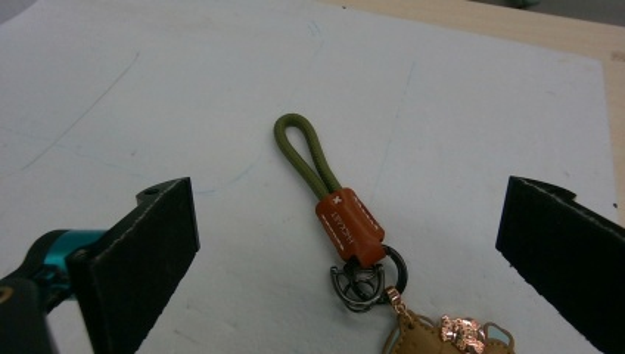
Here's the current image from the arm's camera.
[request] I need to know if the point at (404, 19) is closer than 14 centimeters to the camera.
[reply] no
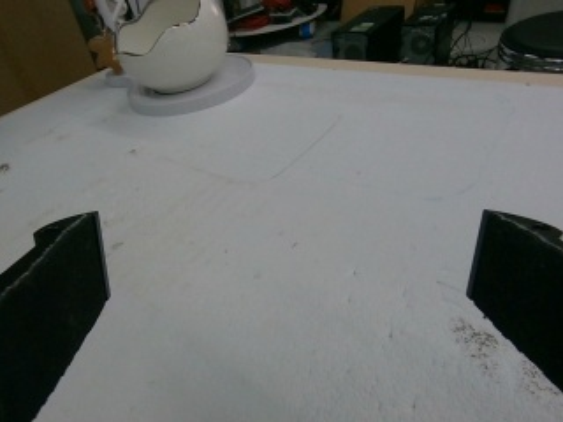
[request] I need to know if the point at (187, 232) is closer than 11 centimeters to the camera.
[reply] no
